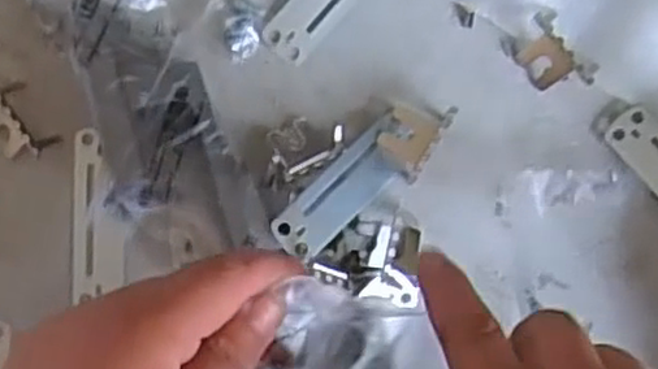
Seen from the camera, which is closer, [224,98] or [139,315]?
[139,315]

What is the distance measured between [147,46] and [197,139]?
5.4 cm

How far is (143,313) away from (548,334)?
142 mm

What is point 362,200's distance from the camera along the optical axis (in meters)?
0.462

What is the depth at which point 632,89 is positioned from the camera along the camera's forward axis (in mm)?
476

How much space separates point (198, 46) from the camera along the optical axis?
1.517 feet

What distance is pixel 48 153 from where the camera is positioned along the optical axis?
46.1cm

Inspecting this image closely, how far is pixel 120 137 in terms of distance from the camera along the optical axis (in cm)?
43.1

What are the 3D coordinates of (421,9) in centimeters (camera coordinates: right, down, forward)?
(4.9, -9.3, 47.6)

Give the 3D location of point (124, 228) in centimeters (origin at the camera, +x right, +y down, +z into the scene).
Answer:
(-10.7, 2.3, 45.9)

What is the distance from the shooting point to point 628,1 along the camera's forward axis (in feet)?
1.551

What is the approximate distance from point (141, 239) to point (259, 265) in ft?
0.600

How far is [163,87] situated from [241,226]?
0.080 metres

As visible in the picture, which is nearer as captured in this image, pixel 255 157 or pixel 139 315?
pixel 139 315

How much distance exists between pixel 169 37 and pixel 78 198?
0.098 metres

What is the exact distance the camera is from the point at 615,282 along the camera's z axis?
47.8cm

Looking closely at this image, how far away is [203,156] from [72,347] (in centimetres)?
19.4

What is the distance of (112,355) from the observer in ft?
0.850

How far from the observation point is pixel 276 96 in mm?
470

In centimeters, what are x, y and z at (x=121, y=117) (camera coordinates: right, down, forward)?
(-10.1, -3.3, 43.1)

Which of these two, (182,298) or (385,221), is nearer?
(182,298)
